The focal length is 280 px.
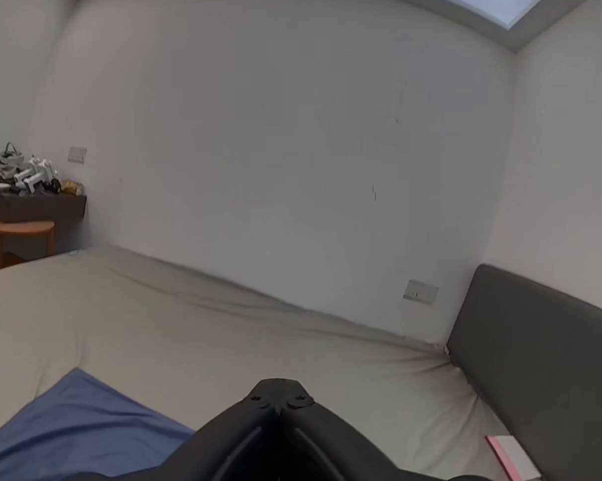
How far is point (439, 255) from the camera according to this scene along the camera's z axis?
4.353 ft

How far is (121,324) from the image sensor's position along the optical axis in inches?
28.71

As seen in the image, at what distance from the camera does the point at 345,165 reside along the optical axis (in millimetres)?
1319

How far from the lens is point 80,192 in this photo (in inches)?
53.95

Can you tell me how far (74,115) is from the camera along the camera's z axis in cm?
136.1

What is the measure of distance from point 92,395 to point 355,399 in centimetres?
69.6

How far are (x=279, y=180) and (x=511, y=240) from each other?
1166 millimetres

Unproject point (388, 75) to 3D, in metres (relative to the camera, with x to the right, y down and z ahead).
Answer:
(0.457, -0.857, 1.265)

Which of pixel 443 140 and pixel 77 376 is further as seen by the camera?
pixel 443 140

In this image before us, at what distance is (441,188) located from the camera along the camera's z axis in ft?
4.264

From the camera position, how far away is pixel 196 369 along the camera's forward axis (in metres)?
0.660

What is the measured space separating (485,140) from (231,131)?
133.4 centimetres

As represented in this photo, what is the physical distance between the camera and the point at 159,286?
1085 mm

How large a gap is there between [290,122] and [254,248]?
655 millimetres

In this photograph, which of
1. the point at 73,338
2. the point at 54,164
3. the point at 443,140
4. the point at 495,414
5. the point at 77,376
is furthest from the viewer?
the point at 54,164

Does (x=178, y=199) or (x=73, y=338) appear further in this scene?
(x=178, y=199)

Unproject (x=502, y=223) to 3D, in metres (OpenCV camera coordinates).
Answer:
(1.035, -0.106, 1.218)

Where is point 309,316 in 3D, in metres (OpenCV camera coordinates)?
(0.040, 0.354, 1.276)

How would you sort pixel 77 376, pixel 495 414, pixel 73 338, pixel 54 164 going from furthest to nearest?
pixel 54 164, pixel 495 414, pixel 73 338, pixel 77 376

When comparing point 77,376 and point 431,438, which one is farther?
point 431,438

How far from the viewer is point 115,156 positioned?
137.1cm

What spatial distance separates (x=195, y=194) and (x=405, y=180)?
3.460 ft

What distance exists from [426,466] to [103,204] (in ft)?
6.272
